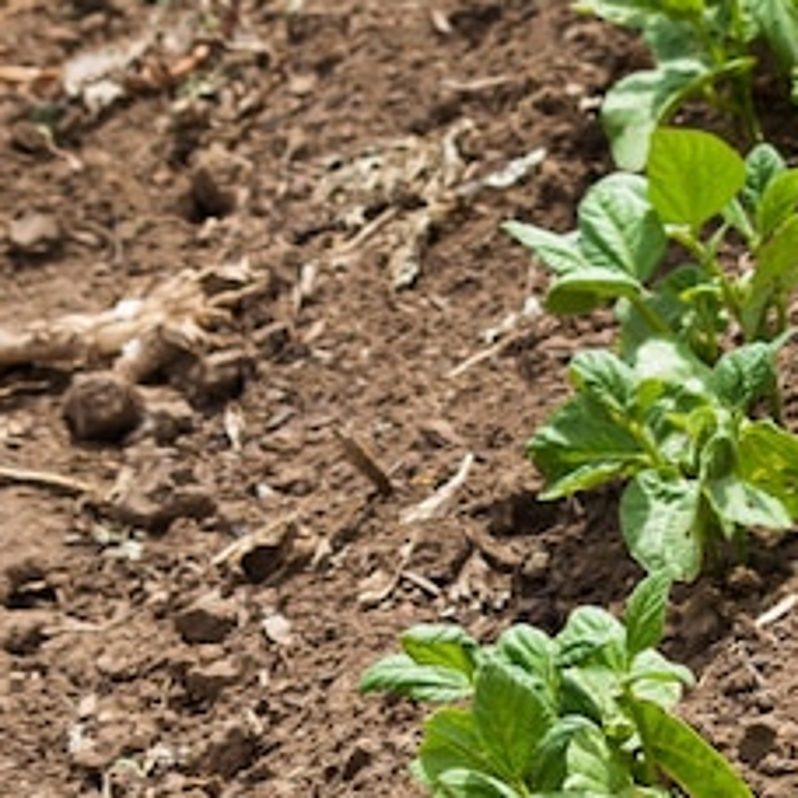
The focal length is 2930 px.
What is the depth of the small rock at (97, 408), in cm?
500.0
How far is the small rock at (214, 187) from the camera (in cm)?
539.8
